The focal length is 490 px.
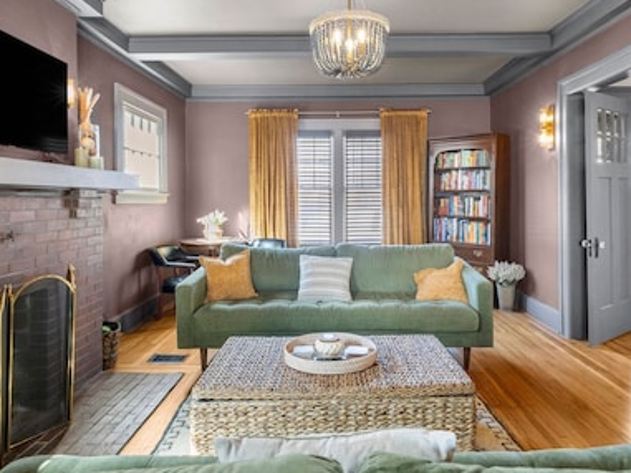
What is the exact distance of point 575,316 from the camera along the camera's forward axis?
14.1 ft

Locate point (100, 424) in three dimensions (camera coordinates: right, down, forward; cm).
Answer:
(-120, 104, 285)

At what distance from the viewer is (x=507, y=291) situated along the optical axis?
5267 mm

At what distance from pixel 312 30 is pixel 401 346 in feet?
6.12

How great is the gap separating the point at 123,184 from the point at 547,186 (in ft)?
12.6

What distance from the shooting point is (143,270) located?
5.01 m

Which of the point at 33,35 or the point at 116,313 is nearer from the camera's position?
the point at 33,35

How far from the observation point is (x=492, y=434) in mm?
2676

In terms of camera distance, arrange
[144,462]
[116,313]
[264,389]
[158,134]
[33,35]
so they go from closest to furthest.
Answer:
[144,462] < [264,389] < [33,35] < [116,313] < [158,134]

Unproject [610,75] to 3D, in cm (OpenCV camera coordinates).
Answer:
(222, -122, 350)

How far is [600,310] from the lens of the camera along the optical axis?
4085 mm

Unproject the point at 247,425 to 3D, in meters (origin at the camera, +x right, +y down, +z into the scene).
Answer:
(-0.30, 0.84, 2.26)

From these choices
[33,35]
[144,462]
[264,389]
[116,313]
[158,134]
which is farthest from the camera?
[158,134]

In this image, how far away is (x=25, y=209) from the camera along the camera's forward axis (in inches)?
108

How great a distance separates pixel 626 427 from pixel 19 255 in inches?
136

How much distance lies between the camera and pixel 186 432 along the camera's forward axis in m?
2.74

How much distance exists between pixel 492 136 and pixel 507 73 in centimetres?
72

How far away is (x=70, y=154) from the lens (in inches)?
132

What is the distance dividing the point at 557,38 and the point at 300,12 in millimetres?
2293

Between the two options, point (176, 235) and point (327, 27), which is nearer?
point (327, 27)

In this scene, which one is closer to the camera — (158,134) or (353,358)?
(353,358)

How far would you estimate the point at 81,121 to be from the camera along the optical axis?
3.36 metres

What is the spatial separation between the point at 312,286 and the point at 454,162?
302cm
